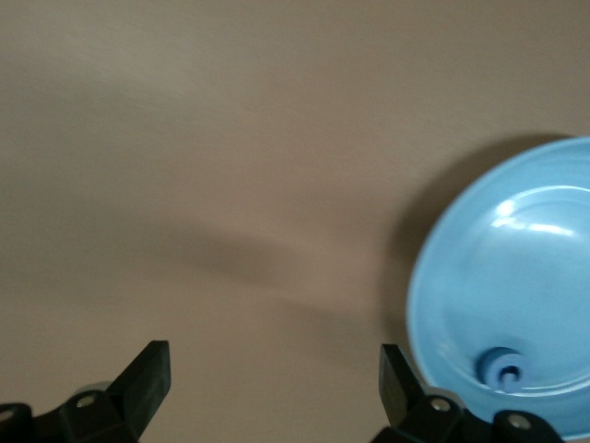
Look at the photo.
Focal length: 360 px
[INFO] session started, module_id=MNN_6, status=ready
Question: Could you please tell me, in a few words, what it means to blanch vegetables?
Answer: Boil briefly, then chill quickly

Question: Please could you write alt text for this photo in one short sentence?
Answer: A small blue curved object sits on a light blue plate near two black gripper fingers.

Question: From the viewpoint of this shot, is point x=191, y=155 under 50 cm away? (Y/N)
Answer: Y

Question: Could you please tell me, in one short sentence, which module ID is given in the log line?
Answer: The module ID is MNN_6.

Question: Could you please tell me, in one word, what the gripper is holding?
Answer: Nothing

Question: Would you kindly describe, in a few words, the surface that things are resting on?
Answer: A plain beige surface

